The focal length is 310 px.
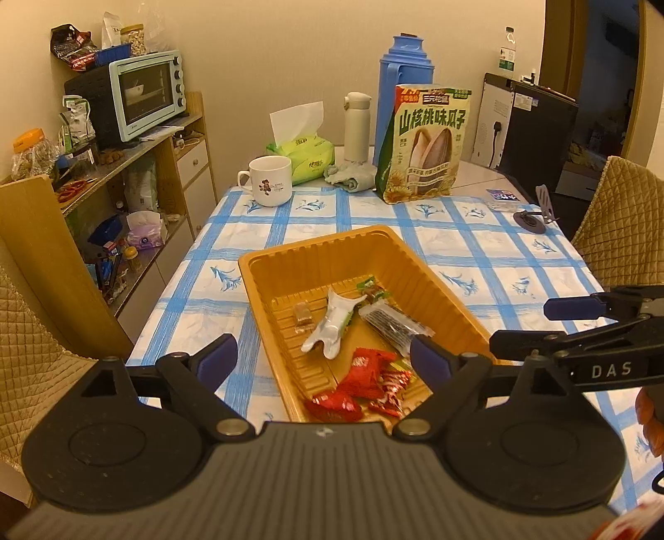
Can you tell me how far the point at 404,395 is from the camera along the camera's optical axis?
0.977 feet

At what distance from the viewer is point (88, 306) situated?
69.9cm

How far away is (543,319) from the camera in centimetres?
37.3

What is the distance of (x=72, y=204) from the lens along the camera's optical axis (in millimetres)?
558

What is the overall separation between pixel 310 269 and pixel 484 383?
1.116 ft

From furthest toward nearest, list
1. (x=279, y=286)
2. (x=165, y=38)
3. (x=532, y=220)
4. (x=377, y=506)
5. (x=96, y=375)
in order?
1. (x=165, y=38)
2. (x=532, y=220)
3. (x=279, y=286)
4. (x=96, y=375)
5. (x=377, y=506)

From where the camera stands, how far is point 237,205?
1.999 feet

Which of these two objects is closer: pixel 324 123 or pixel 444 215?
pixel 444 215

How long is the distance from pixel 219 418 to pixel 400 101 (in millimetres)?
540

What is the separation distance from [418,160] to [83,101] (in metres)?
1.03

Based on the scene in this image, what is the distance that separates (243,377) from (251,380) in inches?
0.41

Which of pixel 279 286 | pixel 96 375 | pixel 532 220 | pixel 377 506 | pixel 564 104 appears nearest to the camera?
pixel 377 506

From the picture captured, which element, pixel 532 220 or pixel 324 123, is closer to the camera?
pixel 532 220

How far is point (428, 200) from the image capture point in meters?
0.64

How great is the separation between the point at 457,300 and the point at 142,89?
1197 millimetres

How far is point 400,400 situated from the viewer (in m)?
0.28

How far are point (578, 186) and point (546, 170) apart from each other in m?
2.45

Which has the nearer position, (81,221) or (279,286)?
(279,286)

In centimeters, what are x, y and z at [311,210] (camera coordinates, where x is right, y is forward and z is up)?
(-2.4, 59.5, 10.1)

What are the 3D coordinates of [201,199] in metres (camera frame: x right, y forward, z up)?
(-0.551, 1.306, 0.285)

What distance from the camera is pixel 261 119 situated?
1.22 metres

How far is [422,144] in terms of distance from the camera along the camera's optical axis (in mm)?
550

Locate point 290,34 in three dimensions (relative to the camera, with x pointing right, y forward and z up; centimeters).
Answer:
(-13.3, 97.6, 90.1)
